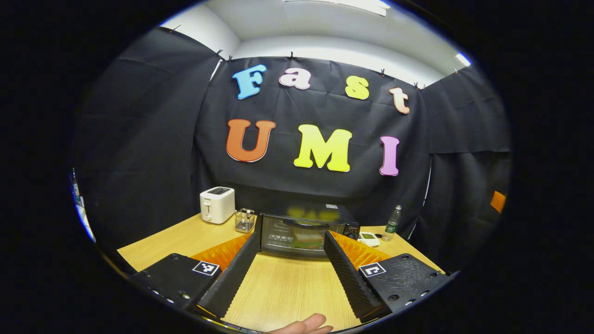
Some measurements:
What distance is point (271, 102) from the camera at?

84.5 centimetres

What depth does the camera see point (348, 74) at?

81.9 centimetres

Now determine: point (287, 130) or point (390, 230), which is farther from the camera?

Point (287, 130)

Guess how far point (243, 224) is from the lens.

57.1 centimetres

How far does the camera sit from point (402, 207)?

79.6 centimetres

